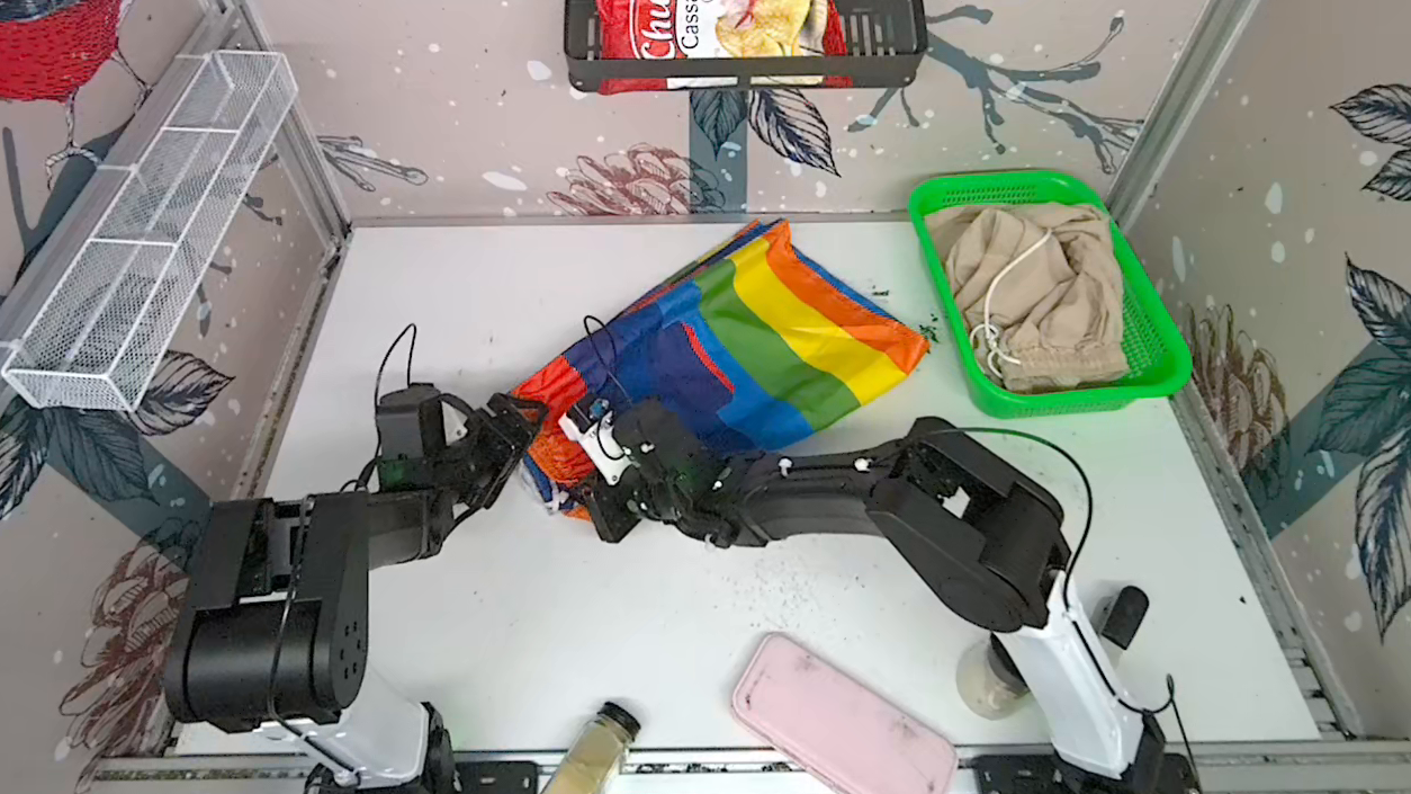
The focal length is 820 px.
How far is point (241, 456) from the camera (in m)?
1.038
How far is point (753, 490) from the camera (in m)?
0.698
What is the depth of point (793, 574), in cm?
89.1
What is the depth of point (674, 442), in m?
0.753
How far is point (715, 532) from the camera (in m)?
0.726
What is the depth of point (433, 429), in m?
0.784
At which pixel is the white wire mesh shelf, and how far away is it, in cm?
(95, 340), 71.4 cm
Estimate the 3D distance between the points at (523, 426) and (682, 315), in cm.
27.9
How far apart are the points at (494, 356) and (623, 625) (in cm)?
39.4
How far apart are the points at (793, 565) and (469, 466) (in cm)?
36.5
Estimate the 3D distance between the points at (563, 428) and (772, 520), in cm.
27.8
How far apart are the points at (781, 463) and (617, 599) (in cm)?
30.1
